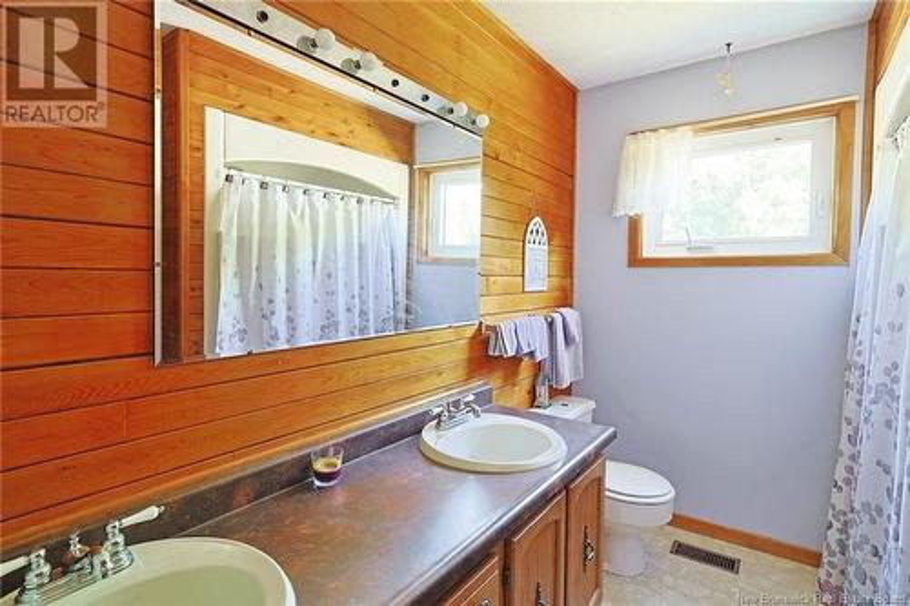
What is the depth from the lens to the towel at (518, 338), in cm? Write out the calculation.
Opposite edges: (487, 338), (549, 338)
Actual size across the line of sight ≈ 27.4 cm
Size in the image = 549 − 487 = 62 px
Focal length ≈ 470 px
Distance = focal length × actual size / size in the image = 470 × 27.4 / 62 = 207.7 cm
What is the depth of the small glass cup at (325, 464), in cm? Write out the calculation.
Opposite edges: (327, 446), (327, 487)
Actual size across the line of sight ≈ 10.5 cm
Size in the image = 487 − 446 = 41 px
Distance = focal length × actual size / size in the image = 470 × 10.5 / 41 = 120.4 cm
